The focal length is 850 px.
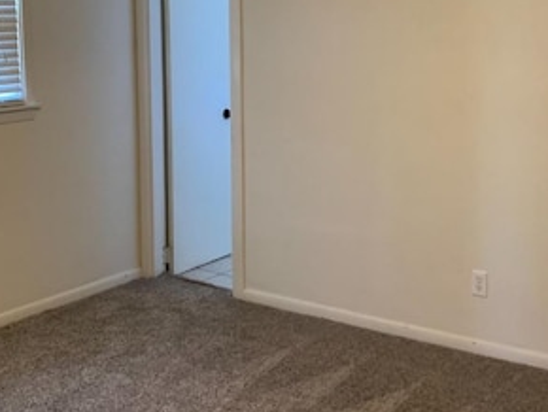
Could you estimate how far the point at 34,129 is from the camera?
4192 mm

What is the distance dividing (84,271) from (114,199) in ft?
1.38

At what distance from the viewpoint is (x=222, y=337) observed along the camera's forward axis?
13.2 feet

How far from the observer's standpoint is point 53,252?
14.5 feet

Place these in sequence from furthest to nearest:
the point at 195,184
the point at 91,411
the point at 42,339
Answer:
the point at 195,184, the point at 42,339, the point at 91,411

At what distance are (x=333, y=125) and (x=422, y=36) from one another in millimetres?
623

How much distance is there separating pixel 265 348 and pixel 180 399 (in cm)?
60

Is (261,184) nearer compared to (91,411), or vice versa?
(91,411)

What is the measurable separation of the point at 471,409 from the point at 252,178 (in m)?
1.64

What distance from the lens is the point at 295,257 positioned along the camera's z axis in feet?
14.2

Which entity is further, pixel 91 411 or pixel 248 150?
pixel 248 150

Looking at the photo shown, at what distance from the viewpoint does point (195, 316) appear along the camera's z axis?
4.30m

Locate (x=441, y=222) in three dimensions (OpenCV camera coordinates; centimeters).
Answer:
(74, 7, 381)

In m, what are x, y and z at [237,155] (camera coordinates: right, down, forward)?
(-0.19, -0.26, 4.39)

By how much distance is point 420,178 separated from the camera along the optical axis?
382 centimetres

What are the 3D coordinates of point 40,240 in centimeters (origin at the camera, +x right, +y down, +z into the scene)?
(-118, 17, 433)

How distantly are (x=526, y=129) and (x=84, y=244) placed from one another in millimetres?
2366

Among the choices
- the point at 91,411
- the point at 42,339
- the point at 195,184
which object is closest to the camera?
the point at 91,411

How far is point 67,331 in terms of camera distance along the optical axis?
4111 millimetres

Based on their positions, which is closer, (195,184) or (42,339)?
(42,339)

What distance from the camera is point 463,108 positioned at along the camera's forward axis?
11.9ft

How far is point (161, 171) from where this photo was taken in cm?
484

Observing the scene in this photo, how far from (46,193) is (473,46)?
2221 millimetres
